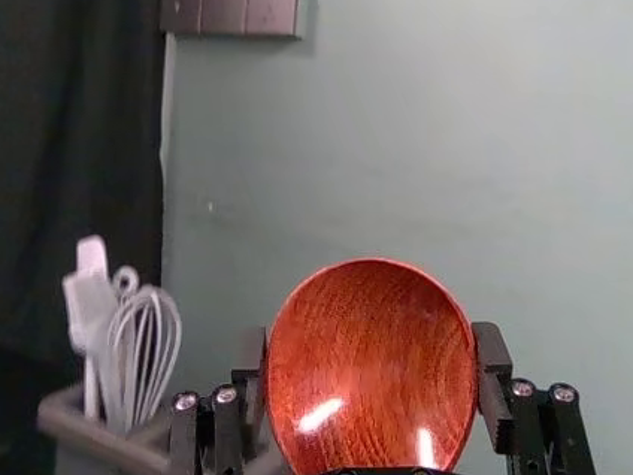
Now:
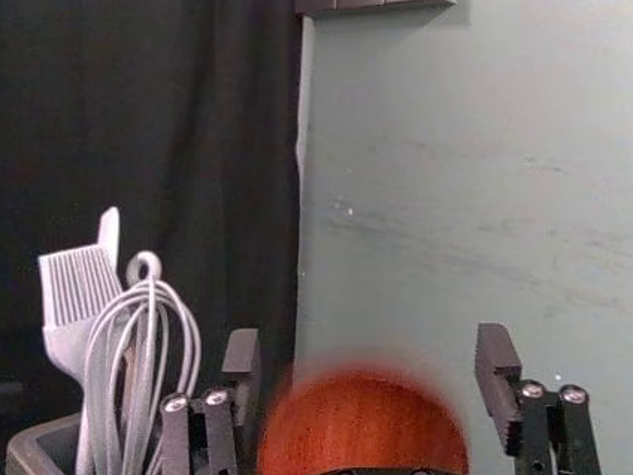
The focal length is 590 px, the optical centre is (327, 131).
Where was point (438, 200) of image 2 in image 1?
[287, 198]
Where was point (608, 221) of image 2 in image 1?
[415, 214]
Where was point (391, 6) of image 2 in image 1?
[250, 36]
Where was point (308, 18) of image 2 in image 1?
[170, 35]
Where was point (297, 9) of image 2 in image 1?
[162, 27]
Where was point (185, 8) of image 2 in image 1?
[57, 24]
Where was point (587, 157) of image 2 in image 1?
[401, 166]
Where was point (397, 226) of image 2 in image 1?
[252, 219]
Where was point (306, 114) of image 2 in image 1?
[169, 121]
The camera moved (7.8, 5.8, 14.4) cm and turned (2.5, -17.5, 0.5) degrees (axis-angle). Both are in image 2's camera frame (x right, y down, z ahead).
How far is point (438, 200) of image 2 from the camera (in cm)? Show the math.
In image 1: (287, 198)
Lens distortion: small
Without the rotation = (287, 198) rotated by (-2.5, 17.5, -0.5) degrees = (471, 226)
Shift in x = 471 - 438 = 33 px
Pixels from centre = 471 - 327 = 144 px
Depth = (focal length * move right - pixels from centre * move ahead) / shift = (590 * 7.8 - 144 * 14.4) / 33 = (4602 - 2073.6) / 33 = 2528.4 / 33 = 76.6 cm
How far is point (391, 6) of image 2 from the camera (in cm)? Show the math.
In image 1: (250, 36)
Lens distortion: small
Without the rotation = (250, 36) rotated by (-2.5, 17.5, -0.5) degrees = (431, 62)
Shift in y = 62 - 6 = 56 px
Pixels from centre = 62 - 131 = -69 px
Depth = (focal length * move down - pixels from centre * move ahead) / shift = (590 * 5.8 - (-69) * 14.4) / 56 = (3422 - (-993.6)) / 56 = 4415.6 / 56 = 78.9 cm
